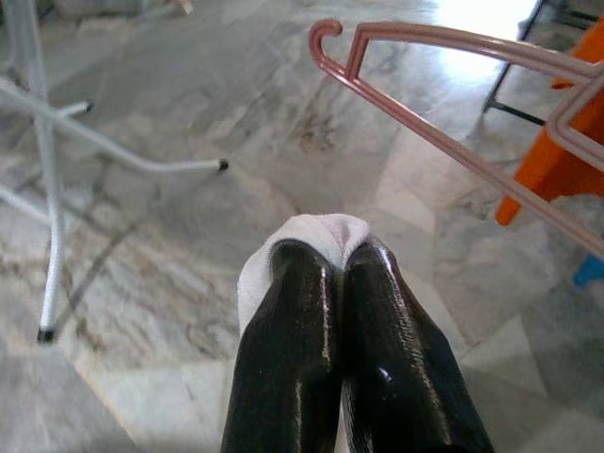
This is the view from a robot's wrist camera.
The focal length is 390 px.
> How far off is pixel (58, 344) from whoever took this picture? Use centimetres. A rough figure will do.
77 centimetres
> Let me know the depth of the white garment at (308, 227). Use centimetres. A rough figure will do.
9 centimetres
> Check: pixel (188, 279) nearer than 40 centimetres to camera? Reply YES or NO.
NO
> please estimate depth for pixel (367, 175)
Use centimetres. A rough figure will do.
105 centimetres
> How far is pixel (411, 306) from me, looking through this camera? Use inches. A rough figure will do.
3 inches
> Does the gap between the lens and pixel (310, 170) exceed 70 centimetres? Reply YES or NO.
YES
